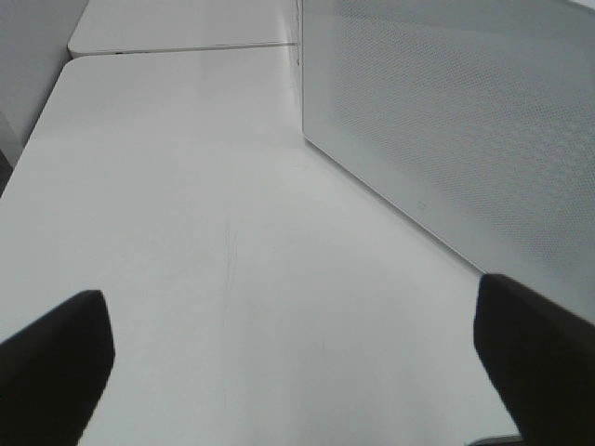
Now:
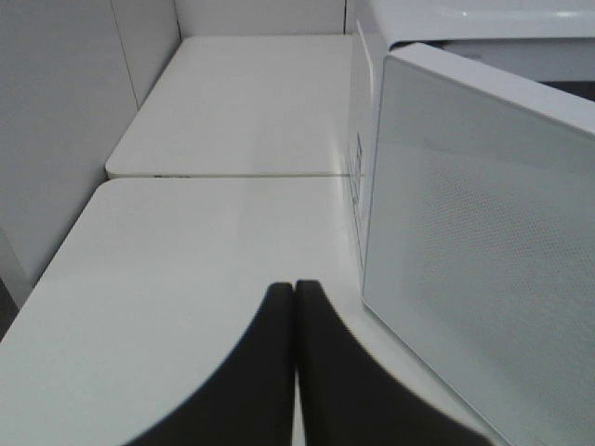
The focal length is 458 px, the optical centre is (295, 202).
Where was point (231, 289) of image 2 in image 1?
[195, 138]
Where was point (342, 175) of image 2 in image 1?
[289, 44]
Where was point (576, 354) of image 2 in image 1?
[437, 130]
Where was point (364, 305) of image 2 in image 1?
[305, 139]
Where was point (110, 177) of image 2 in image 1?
[73, 56]
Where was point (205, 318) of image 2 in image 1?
[177, 159]
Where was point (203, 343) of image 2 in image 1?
[176, 176]
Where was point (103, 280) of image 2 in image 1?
[85, 137]
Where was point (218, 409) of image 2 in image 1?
on the gripper
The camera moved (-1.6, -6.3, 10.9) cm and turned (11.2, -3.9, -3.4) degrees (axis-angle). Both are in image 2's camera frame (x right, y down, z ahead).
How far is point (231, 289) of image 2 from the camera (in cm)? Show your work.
Match in image 1: (195, 138)
Lens distortion: small
With the camera's turn undone = (195, 138) rotated by (-11.2, 3.9, 3.4) degrees = (229, 223)
Disparity in y = 223 - 289 = -66 px
Pixels from centre = 223 - 202 = 21 px
Depth = (focal length * move down - pixels from centre * move ahead) / disparity = (458 * (-6.3) - 21 * 10.9) / (-66) = (-2885.4 - 228.9) / (-66) = -3114.3 / (-66) = 47.2 cm
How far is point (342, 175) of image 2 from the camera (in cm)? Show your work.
Match in image 1: (289, 44)
Lens distortion: small
With the camera's turn undone = (289, 44) rotated by (-11.2, 3.9, 3.4) degrees = (326, 140)
Disparity in y = 140 - 175 = -35 px
Pixels from centre = 140 - 202 = -62 px
Depth = (focal length * move down - pixels from centre * move ahead) / disparity = (458 * (-6.3) - (-62) * 10.9) / (-35) = (-2885.4 - (-675.8)) / (-35) = -2209.6 / (-35) = 63.1 cm
